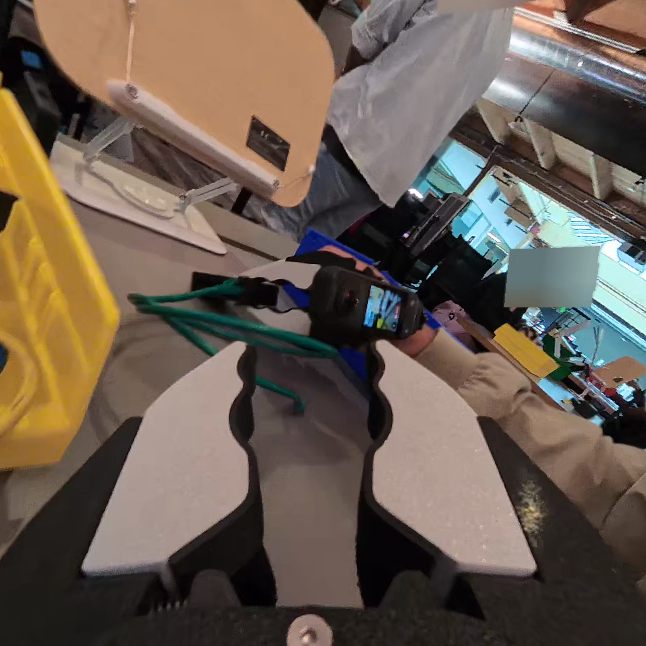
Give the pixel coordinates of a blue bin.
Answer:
(318, 245)

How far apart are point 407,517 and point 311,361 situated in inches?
16.67

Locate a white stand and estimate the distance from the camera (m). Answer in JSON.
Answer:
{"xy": [188, 227], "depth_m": 0.587}

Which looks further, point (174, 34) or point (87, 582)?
point (174, 34)

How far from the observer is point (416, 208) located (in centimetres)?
321.1

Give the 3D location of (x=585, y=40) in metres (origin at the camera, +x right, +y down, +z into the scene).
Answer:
(2.270, -2.385, 3.751)

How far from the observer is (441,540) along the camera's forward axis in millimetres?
61

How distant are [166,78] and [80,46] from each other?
79mm

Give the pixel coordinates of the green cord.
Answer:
[235,326]

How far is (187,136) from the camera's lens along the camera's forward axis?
0.440 m

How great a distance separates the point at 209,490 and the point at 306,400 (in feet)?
1.097

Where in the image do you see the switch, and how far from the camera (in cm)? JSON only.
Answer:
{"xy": [259, 294], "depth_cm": 41.4}

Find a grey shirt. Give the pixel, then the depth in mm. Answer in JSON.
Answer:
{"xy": [402, 92], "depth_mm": 1101}

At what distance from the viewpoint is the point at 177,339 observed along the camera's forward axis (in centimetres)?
34.9

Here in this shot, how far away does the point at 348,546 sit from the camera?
0.262m

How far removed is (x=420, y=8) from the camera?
3.526 feet

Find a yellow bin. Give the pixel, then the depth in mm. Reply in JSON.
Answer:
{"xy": [23, 264], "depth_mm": 209}

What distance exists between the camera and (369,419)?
103 mm

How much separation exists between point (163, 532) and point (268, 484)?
0.222 meters

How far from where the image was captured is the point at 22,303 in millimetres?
199

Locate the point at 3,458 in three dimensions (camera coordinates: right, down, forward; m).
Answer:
(-0.127, 0.055, 0.143)
